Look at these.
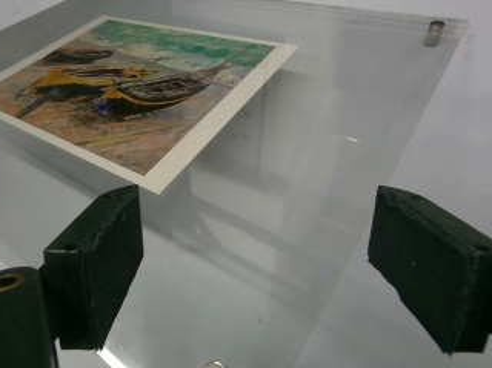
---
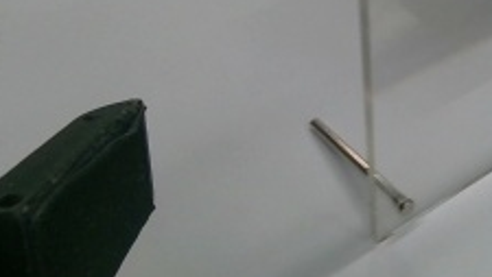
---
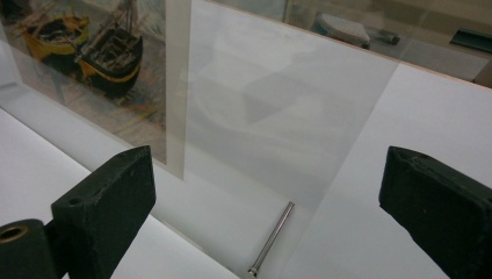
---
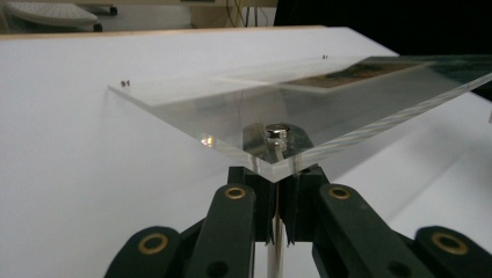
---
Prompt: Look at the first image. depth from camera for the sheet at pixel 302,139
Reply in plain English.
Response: Its depth is about 7.6 inches.

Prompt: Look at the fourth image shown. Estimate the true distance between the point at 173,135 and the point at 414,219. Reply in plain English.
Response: About 8.5 inches, straight-line.

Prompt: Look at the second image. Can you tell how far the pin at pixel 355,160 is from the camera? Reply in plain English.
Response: Roughly 8.9 inches from the viewpoint.

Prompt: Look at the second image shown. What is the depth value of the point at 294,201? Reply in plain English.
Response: The camera is 8.6 inches from the point at 294,201.

